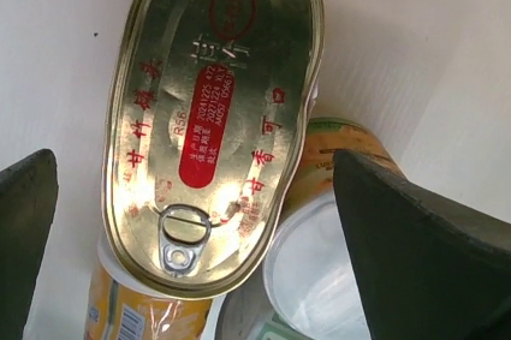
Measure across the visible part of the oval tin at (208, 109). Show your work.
Physical size ≈ 7.1 cm
Edge pixels: (114, 89), (304, 130)
Size in the image = √((304 - 114)² + (130 - 89)²) = 194 px
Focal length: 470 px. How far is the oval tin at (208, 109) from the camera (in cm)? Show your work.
Distance from the camera = focal length · physical size / size in the image = 470 · 7.1 / 194 = 17.2 cm
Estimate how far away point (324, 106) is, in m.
0.25
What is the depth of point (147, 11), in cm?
16.1
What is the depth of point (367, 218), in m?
0.12
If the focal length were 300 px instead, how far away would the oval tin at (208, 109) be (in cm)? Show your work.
Distance from the camera = focal length · physical size / size in the image = 300 · 7.1 / 194 = 11.0 cm
